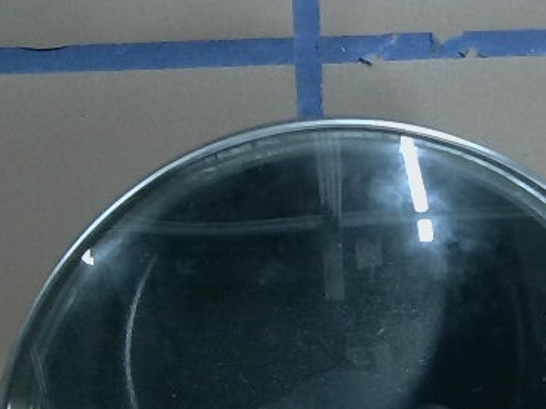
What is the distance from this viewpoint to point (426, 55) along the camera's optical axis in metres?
0.26

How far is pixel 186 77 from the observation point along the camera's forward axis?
0.26m

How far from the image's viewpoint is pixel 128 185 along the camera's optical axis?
26.2 cm

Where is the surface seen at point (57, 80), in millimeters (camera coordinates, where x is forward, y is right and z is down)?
(260, -79, -46)

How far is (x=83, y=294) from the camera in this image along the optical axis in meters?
0.23

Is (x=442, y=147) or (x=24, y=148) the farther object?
(x=24, y=148)

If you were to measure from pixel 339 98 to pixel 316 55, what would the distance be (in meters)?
0.02

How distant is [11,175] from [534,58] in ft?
0.66

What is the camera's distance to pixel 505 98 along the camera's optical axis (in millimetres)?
257

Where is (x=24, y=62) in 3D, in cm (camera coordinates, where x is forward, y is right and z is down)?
(26.0, -9.1, -5.2)

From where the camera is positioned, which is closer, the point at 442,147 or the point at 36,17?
the point at 442,147

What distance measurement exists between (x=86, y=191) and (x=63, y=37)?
0.06m

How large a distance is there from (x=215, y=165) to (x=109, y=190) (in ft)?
0.19

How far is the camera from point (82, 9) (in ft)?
0.85

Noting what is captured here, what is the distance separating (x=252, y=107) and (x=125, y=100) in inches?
1.85

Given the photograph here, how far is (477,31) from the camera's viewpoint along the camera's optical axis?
25.6 centimetres

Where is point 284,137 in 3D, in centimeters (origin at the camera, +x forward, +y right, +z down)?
(22.0, 0.4, -2.2)

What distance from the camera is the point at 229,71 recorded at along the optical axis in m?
0.26

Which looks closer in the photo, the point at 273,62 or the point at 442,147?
the point at 442,147

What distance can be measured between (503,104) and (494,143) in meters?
0.01

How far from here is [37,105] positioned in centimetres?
26.1
